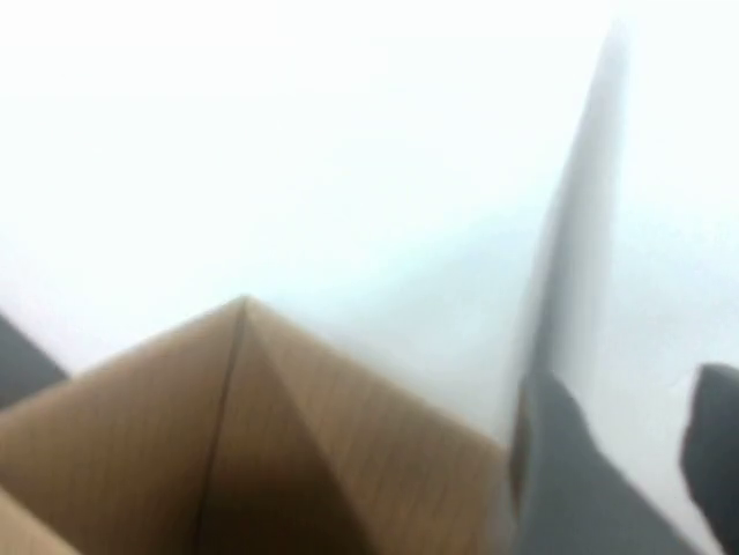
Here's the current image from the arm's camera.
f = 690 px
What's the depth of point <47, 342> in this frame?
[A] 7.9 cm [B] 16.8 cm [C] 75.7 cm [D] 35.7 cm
[D]
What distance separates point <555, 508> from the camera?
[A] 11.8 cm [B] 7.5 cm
[B]
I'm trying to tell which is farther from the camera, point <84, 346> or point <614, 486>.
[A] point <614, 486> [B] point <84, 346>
[B]
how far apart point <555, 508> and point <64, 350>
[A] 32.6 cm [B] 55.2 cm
[A]
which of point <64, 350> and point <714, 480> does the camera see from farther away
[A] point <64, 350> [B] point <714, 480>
[A]
